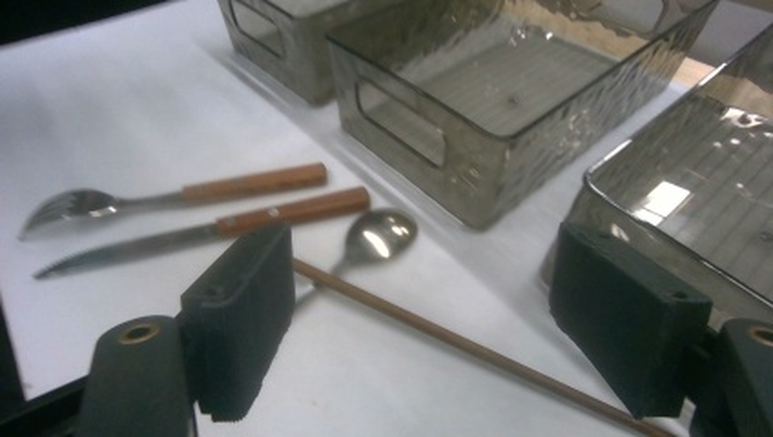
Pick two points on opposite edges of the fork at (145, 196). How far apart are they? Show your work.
Actual size ~ 19.1 cm
Opposite edges: (30, 218), (322, 165)
Apparent size = sqrt((322 - 30)**2 + (218 - 165)**2) = 297 px
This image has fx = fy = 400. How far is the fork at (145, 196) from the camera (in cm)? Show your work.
Distance = focal length * actual size / apparent size = 400 * 19.1 / 297 = 25.7 cm
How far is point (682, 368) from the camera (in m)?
0.068
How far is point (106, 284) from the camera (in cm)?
23.1
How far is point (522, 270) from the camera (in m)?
0.233
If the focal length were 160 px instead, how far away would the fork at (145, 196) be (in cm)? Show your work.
Distance = focal length * actual size / apparent size = 160 * 19.1 / 297 = 10.3 cm
